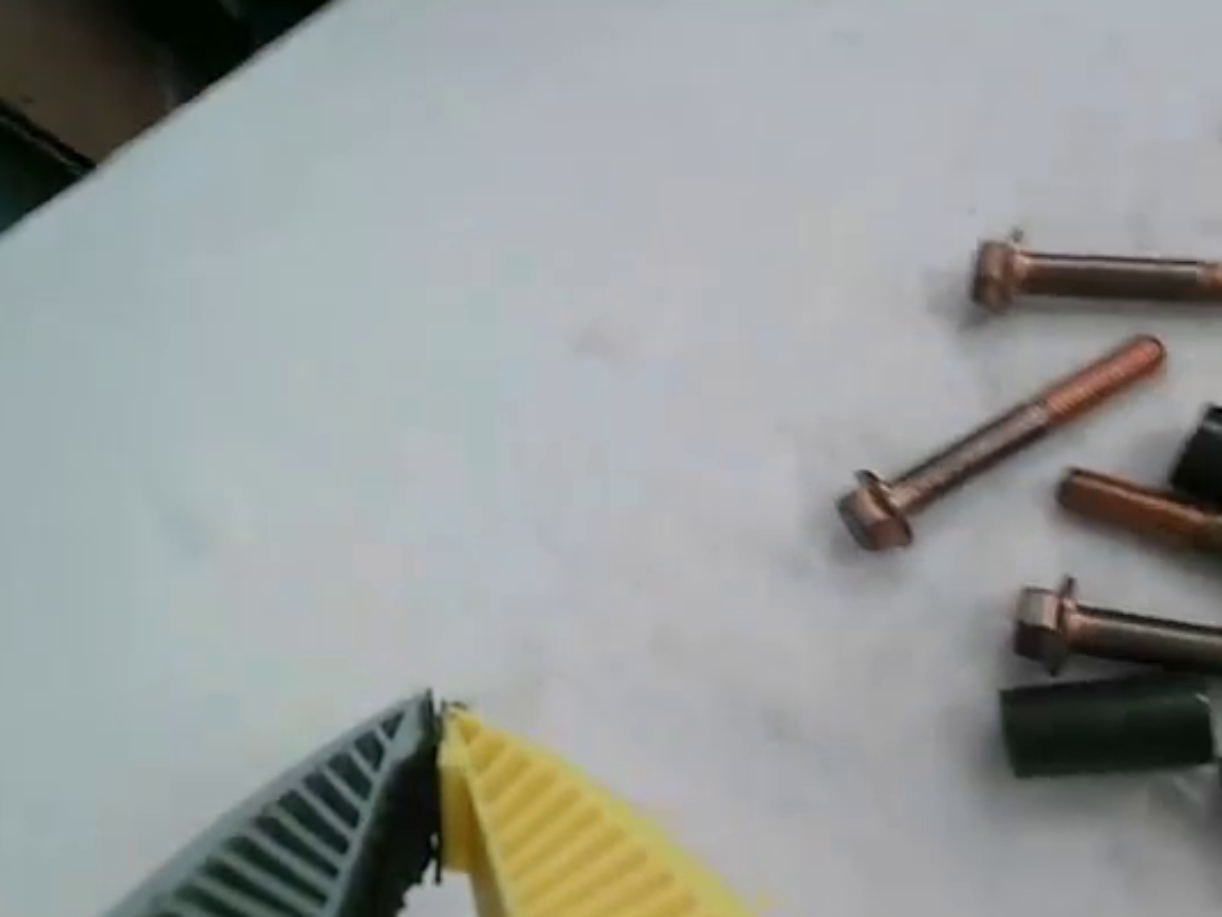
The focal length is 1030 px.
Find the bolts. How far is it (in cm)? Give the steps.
Location: (1003, 441)
Edges: (847, 526), (1153, 374)
Span in pixels = √((1153 − 847)² + (526 − 374)²) = 342 px
Physical span ≈ 7.0 cm
Depth = focal length × physical span / span in pixels = 1030 × 7.0 / 342 = 21.1 cm
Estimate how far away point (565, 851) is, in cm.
9.8
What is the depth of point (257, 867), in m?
0.09
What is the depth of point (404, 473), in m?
0.30
